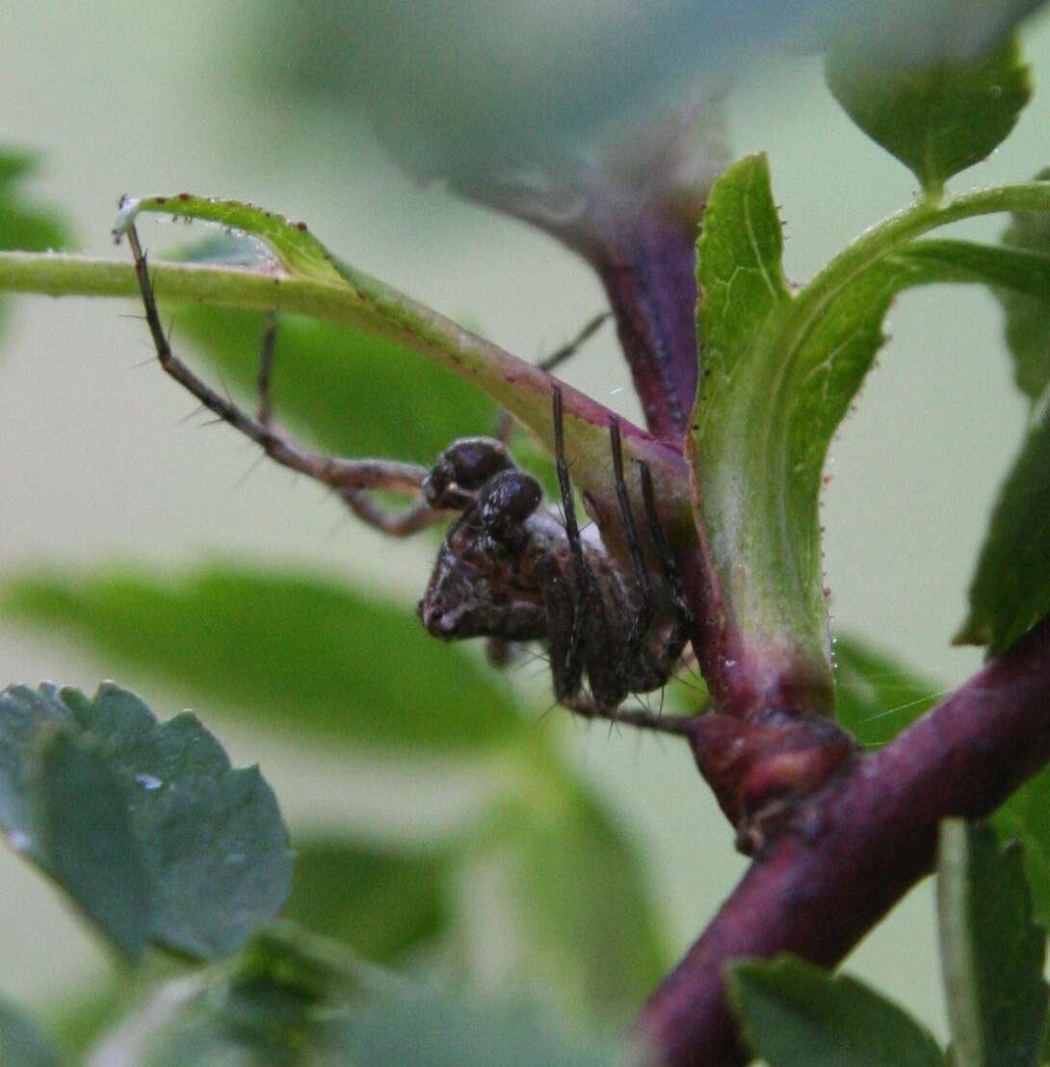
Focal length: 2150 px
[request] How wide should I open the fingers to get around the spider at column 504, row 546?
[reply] 0.6cm.
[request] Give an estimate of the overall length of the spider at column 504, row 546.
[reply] 1.2cm.
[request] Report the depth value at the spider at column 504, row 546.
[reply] 3.8cm.
